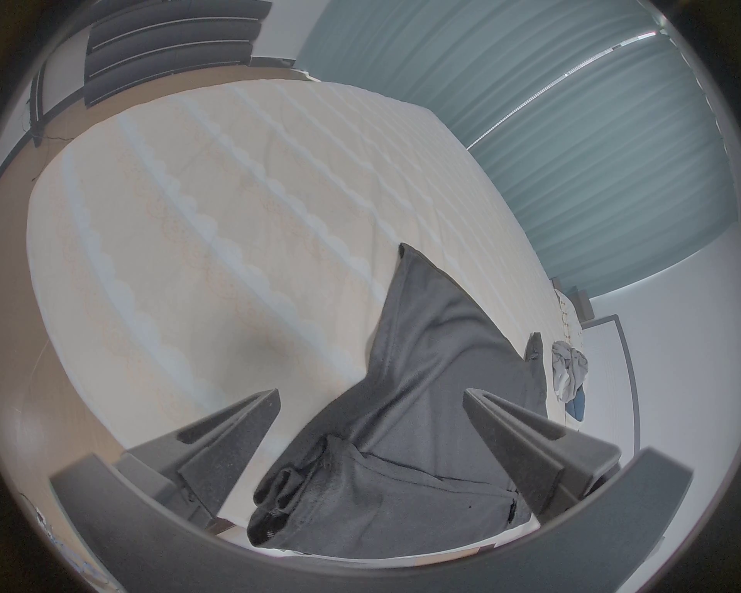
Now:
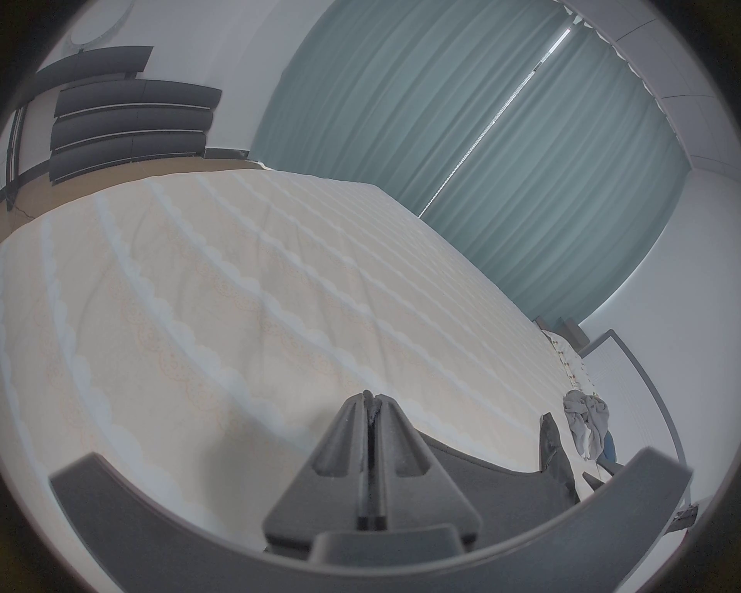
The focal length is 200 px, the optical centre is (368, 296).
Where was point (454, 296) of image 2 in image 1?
[485, 218]
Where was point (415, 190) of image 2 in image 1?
[467, 122]
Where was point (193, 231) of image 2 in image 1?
[321, 125]
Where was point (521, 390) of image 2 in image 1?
[521, 303]
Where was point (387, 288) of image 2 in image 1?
[441, 193]
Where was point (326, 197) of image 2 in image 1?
[395, 116]
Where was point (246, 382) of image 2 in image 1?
[376, 211]
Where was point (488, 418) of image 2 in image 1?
[494, 297]
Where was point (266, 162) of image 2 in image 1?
[311, 72]
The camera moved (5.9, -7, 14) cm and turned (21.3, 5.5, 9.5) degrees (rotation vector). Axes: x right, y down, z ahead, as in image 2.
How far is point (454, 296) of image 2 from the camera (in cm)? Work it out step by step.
In image 1: (485, 218)
Lens distortion: too large to triangulate
Depth by eye: about 46.4 cm
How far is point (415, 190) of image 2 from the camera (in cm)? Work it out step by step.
In image 1: (467, 122)
Lens distortion: too large to triangulate
Depth by eye: about 129.5 cm
